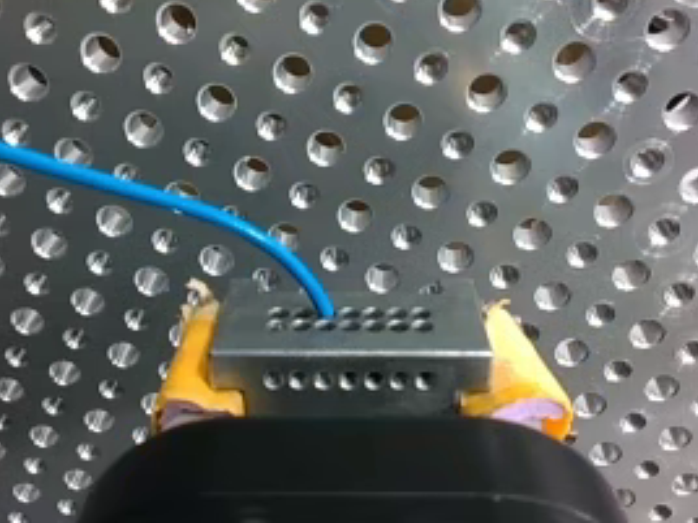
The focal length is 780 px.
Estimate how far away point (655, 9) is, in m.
0.169
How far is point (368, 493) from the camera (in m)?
0.075
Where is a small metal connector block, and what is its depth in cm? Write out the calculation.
Position in the image: (381, 360)
Edge pixels: (211, 351), (487, 347)
Size in the image = √((487 − 211)² + (351 − 347)²) = 276 px
Real size ≈ 3.9 cm
Distance from the camera = focal length × real size / size in the image = 780 × 3.9 / 276 = 11.0 cm
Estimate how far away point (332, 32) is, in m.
0.176
